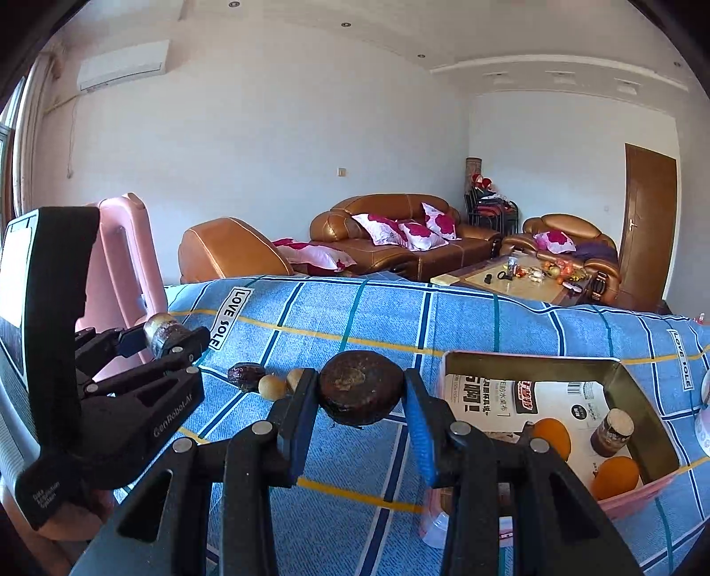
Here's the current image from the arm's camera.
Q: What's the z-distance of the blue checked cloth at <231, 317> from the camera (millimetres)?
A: 320 millimetres.
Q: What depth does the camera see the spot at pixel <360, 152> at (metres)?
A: 2.565 metres.
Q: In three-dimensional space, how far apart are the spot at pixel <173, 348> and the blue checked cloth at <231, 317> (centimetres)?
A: 19.1 centimetres.
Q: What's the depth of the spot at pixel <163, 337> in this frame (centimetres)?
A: 14.4 centimetres.
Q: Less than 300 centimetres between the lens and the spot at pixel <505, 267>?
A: Yes.
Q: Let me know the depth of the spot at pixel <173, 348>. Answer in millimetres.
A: 136 millimetres.
